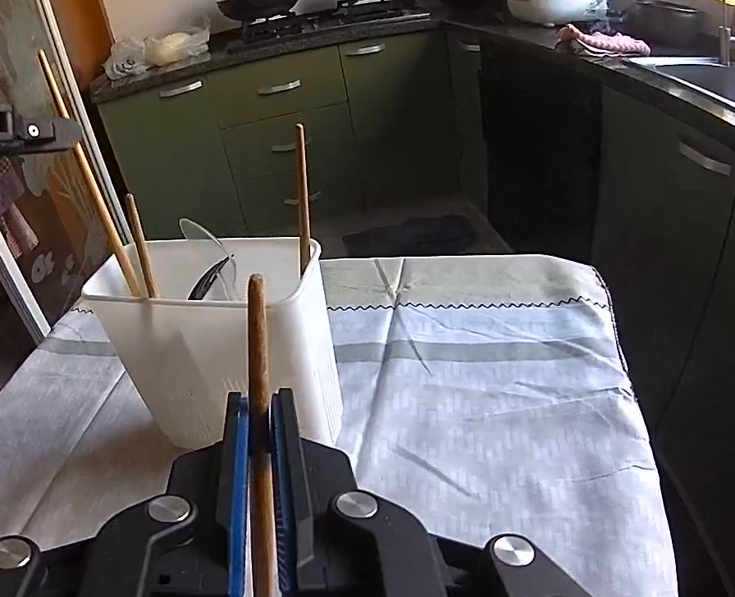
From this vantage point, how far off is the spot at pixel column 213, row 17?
186.0 cm

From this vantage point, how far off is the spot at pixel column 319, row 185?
188.6 cm

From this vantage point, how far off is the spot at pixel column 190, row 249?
31.1 cm

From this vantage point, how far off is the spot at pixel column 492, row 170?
164.8 cm

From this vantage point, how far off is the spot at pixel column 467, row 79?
160.5 cm

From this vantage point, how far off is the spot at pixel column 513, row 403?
37.5 cm

